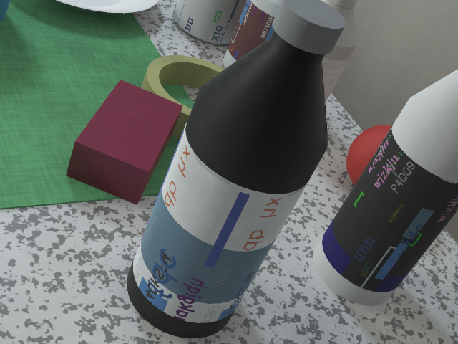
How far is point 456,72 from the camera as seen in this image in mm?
372

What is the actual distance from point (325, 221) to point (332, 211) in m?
0.017

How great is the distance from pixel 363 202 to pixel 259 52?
0.160 metres

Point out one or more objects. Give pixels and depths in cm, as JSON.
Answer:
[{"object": "block", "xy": [124, 142], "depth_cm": 43.6}]

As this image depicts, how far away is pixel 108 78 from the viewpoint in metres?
0.545

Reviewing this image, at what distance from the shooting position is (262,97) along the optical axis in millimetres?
286

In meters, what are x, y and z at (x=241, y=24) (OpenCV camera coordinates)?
(0.012, -0.140, 0.611)

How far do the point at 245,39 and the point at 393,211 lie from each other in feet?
0.899

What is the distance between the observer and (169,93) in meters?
0.561

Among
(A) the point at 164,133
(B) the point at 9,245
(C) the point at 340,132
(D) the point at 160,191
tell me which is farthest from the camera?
(C) the point at 340,132

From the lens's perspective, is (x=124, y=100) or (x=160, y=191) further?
(x=124, y=100)

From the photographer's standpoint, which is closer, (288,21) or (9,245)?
(288,21)

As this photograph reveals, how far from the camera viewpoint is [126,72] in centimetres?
56.2

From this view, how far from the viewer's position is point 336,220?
1.450ft

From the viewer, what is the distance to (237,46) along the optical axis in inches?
24.36

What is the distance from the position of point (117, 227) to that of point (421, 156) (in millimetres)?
196

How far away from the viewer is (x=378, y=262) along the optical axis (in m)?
0.419

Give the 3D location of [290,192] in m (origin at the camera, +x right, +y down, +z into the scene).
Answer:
(0.030, 0.010, 0.311)
